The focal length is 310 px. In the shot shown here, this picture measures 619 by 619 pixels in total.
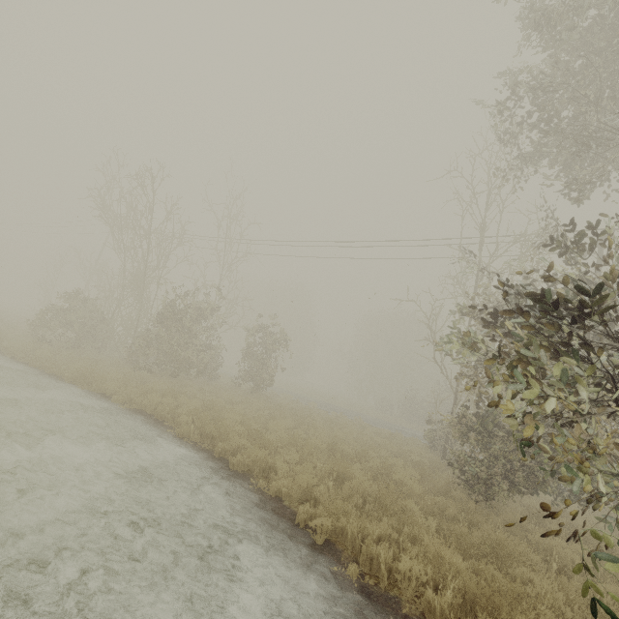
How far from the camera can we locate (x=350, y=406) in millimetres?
32719

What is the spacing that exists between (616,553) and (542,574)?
2852mm

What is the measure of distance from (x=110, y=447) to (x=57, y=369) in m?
7.56

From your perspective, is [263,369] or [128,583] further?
[263,369]

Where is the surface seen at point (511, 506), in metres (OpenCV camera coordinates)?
(6.27, 6.12, 9.62)

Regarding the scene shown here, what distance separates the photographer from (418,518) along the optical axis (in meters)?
6.67

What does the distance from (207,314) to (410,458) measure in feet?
41.3

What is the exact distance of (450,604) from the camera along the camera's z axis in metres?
4.03

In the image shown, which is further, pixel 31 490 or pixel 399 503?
pixel 399 503

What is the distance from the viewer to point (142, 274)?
17.3m

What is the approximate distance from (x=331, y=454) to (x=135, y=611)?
6.36 meters

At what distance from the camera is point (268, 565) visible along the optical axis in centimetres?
454

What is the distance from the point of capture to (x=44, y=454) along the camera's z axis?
252 inches

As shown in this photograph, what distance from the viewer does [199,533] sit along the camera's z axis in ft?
16.3

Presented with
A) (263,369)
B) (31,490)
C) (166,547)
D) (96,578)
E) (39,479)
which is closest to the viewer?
(96,578)

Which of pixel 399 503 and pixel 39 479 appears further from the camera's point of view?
pixel 399 503

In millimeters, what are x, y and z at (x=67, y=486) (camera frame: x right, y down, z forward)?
(-4287, 3140, 5477)

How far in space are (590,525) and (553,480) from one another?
2224 millimetres

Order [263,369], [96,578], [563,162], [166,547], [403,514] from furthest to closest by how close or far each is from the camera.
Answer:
[263,369] → [563,162] → [403,514] → [166,547] → [96,578]

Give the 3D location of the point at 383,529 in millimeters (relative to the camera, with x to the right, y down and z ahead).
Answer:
(1360, 4043, 5688)

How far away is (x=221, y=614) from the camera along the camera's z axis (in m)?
3.58

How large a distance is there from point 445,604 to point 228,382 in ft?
64.4
